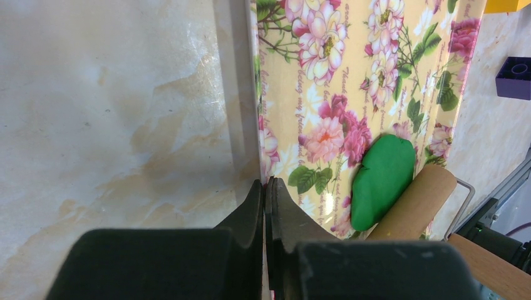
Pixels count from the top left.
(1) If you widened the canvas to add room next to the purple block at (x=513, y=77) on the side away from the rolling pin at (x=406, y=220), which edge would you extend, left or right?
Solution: Right
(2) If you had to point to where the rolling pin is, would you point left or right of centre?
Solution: Right
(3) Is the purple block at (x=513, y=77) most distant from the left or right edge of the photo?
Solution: Left
